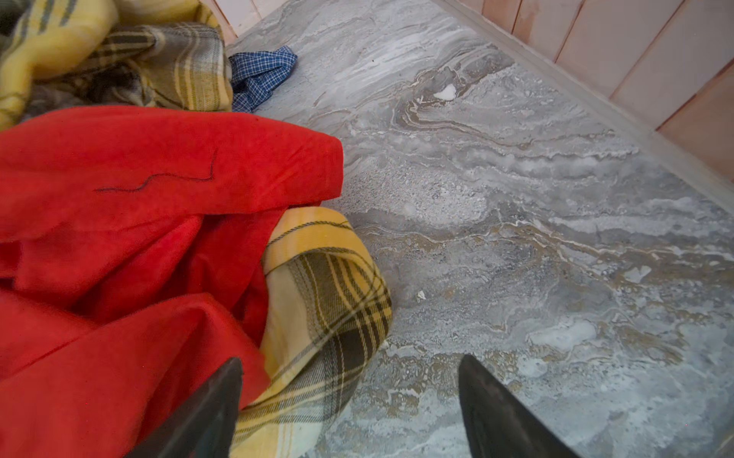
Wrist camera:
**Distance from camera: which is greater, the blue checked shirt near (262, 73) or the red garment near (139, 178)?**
The blue checked shirt sits farther back.

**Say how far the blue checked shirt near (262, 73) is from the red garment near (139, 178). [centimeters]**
About 27 centimeters, straight-line.

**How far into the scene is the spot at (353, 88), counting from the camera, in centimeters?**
It's about 30 centimeters away.

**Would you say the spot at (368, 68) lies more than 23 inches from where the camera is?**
No

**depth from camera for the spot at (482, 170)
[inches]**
About 9 inches.

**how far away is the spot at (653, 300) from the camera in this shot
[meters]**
Approximately 0.16 meters.

